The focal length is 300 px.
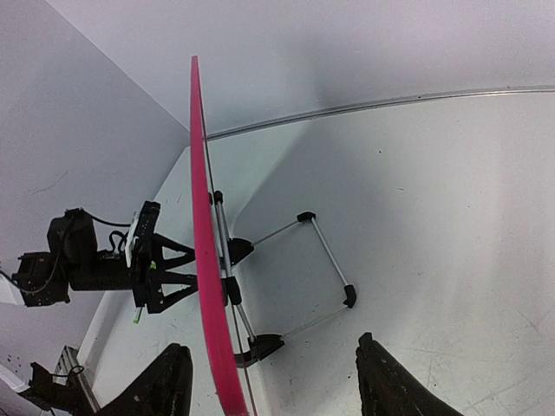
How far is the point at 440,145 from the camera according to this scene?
342 millimetres

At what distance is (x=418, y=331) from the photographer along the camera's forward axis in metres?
0.247

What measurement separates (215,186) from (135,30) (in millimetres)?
421

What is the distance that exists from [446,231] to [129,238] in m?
0.376

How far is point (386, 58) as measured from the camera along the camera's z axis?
402 millimetres

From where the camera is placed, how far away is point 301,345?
1.035 feet

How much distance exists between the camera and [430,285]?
265 millimetres

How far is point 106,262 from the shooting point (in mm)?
359

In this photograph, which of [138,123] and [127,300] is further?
[138,123]

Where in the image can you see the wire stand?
(325, 251)

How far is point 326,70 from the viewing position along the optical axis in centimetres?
48.3

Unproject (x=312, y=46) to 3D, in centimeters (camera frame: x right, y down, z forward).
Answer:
(7.0, -27.2, 44.6)

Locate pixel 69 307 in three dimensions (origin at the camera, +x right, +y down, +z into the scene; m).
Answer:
(-0.544, 0.266, 0.654)

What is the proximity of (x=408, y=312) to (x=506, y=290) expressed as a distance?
0.331 ft

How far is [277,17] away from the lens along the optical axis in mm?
419

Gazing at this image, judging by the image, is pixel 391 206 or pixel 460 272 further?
pixel 391 206

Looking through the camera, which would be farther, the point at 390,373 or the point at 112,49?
the point at 112,49

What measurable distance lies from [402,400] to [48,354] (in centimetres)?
90.5
